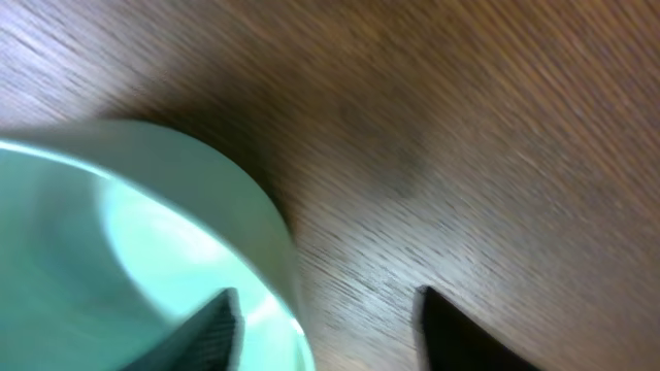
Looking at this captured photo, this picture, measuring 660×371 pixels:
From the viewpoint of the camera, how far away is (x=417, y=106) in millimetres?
96

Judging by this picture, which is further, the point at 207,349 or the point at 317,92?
the point at 317,92

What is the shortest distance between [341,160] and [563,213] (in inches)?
2.99

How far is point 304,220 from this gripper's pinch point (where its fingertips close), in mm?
31

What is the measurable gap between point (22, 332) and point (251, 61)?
11.6 centimetres

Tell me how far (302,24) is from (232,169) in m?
0.046

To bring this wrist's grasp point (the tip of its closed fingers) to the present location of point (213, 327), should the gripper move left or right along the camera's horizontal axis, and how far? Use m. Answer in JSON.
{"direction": "left", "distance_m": 0.025}

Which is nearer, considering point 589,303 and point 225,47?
point 225,47

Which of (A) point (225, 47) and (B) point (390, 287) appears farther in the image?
(B) point (390, 287)

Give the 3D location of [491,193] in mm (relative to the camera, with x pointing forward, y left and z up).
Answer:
(108, -52, -2)

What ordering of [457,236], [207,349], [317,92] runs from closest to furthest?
1. [207,349]
2. [317,92]
3. [457,236]

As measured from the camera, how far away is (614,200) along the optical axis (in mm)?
107

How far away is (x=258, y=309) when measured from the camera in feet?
0.418

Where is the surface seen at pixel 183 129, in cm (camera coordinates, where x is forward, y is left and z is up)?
(10.2, 4.5, 1.7)

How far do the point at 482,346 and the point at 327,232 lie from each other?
2.56 inches

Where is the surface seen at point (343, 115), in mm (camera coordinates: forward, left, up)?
(98, -4, 21)

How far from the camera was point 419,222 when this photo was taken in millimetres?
114

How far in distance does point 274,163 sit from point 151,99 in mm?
41

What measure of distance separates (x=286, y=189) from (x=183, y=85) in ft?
0.142

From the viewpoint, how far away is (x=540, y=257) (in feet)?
0.389

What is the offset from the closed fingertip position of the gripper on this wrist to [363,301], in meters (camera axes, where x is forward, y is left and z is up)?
(0.037, -0.014, -0.012)

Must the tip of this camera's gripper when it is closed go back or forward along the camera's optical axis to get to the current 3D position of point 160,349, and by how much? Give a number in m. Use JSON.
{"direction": "back", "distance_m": 0.034}

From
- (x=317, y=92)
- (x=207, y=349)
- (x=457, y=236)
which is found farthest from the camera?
(x=457, y=236)

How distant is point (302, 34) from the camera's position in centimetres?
8.8

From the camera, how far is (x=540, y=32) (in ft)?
0.281

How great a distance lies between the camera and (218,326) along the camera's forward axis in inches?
3.03

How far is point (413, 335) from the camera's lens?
140 millimetres
